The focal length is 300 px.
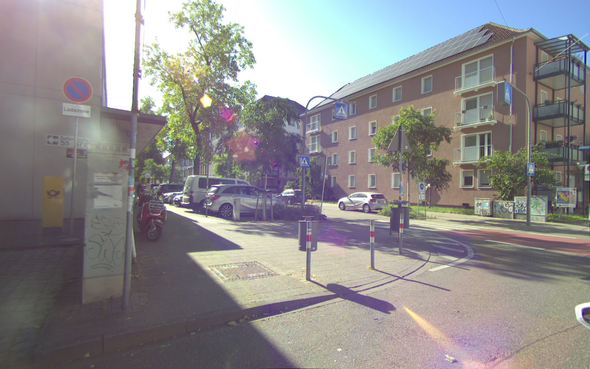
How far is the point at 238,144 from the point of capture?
546 inches

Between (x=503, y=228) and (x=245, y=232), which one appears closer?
(x=245, y=232)

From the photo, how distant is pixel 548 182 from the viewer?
20.8 metres

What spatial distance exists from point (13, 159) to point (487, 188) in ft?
87.5

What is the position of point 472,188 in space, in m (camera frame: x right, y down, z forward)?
(13.79, 0.10, 23.79)

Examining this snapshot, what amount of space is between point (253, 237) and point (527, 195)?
17.3m

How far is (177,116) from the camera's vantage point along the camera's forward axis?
24880mm

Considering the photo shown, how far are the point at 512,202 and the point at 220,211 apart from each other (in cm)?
1702

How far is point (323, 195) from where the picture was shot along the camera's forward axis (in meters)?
40.4

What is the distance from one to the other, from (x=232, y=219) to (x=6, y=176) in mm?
7195

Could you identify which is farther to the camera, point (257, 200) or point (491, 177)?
point (491, 177)

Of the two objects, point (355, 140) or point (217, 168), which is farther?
point (217, 168)

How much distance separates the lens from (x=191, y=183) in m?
15.8

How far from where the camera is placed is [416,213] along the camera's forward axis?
1797cm

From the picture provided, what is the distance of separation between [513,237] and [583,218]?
12.8 meters

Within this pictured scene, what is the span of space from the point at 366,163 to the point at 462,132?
10941 mm

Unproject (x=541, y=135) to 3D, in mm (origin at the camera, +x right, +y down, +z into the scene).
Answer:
(18472, -3702, 22915)

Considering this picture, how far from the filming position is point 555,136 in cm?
2451

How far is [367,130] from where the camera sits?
33.7m

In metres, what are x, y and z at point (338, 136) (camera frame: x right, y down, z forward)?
(5.14, -5.97, 37.89)

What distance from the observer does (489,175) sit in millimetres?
19904

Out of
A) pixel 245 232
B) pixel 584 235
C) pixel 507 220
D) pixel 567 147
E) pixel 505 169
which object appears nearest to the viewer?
pixel 245 232

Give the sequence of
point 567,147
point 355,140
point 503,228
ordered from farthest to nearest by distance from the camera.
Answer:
1. point 355,140
2. point 567,147
3. point 503,228
